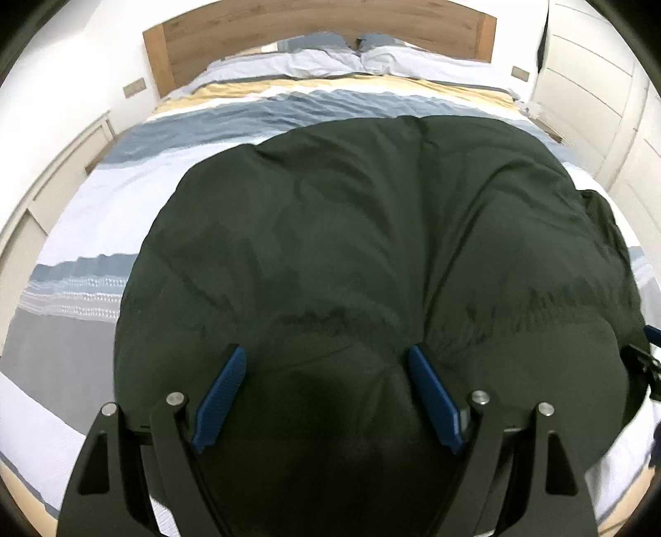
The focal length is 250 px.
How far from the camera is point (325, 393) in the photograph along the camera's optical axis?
0.330 feet

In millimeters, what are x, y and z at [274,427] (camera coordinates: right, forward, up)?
(-22, 90, -62)

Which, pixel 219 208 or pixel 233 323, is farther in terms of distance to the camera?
pixel 219 208

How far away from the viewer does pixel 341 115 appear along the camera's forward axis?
49.4 centimetres

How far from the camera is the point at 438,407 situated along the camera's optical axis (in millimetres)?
73

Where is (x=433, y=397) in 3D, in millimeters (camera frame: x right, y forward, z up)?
(39, 79, -44)

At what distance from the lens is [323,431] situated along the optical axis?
8.9cm

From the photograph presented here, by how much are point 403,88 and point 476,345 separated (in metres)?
0.898

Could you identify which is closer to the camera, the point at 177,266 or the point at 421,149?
the point at 177,266

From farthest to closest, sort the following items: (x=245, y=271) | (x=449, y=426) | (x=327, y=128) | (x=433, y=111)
(x=433, y=111), (x=327, y=128), (x=245, y=271), (x=449, y=426)

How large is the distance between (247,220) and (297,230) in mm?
36

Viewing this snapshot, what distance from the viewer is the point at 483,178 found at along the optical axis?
14.9cm

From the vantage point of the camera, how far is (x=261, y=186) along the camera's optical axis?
0.174 metres

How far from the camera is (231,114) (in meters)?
0.564

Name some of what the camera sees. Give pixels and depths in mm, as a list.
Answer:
- dark green padded garment (372, 247): 142 mm

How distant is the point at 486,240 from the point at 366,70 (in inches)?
39.38

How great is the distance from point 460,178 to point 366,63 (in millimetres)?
985

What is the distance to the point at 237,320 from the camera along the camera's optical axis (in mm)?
128
